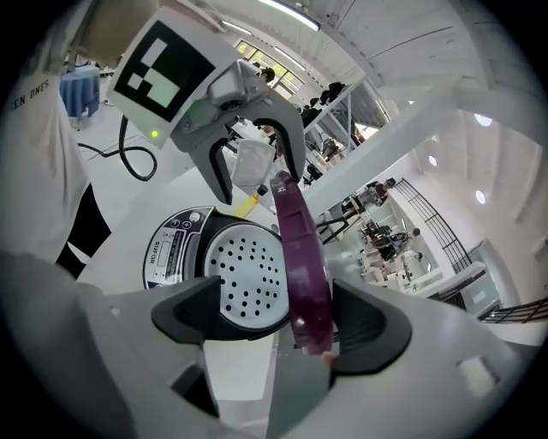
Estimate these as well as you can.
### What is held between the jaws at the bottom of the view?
The jaws are holding a long, shiny purple object.

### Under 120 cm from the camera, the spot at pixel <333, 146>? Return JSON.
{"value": false}

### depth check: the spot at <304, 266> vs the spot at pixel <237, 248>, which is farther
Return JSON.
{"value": "spot at pixel <237, 248>"}

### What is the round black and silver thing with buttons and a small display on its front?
It looks like a kitchen appliance, such as a rice cooker, with a control panel on its front.

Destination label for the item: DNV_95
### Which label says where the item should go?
DNV_95

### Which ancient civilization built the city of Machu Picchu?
The Inca

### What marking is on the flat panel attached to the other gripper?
It has a black square marker with a blocky white pattern inside it.

